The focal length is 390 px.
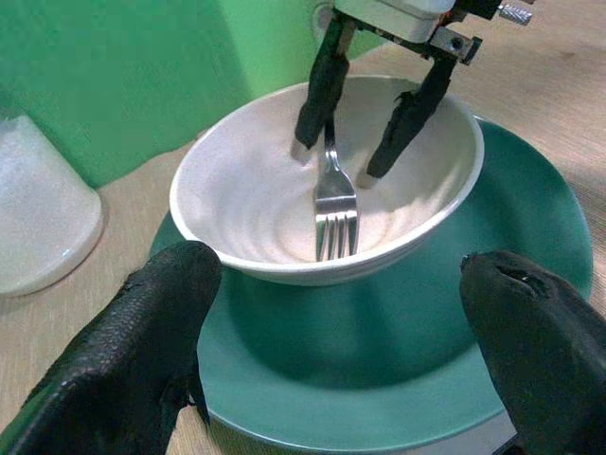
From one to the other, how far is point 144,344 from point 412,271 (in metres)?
0.16

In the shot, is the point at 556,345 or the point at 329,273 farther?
the point at 329,273

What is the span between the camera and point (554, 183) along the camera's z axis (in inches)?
7.48

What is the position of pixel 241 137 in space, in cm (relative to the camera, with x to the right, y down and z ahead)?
(-4.0, -5.7, 24.5)

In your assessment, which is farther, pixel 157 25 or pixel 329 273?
pixel 157 25

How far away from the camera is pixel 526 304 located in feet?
0.24

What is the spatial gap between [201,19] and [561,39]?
0.987ft

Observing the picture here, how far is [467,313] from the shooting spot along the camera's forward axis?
9.8 cm

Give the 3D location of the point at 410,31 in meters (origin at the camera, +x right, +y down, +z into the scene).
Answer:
(0.041, -0.077, 0.151)

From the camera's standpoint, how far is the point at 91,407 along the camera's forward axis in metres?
0.05

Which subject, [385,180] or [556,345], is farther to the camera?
[385,180]

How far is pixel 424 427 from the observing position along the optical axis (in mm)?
139

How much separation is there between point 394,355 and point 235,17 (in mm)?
297

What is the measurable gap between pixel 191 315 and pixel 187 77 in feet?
1.00

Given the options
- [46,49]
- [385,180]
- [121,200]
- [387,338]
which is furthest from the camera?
[121,200]

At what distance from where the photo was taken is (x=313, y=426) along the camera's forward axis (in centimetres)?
14.8

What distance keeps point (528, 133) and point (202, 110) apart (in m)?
0.27

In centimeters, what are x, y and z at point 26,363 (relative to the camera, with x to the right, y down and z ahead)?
(-17.3, 8.4, 23.9)

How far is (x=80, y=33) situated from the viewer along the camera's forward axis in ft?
0.92

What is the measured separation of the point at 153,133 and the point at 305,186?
0.584 ft

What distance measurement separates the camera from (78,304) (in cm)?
26.1

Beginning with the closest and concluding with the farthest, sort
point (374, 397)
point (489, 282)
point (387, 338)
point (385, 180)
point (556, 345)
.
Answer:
point (556, 345)
point (489, 282)
point (374, 397)
point (387, 338)
point (385, 180)

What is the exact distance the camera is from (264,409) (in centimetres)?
15.5
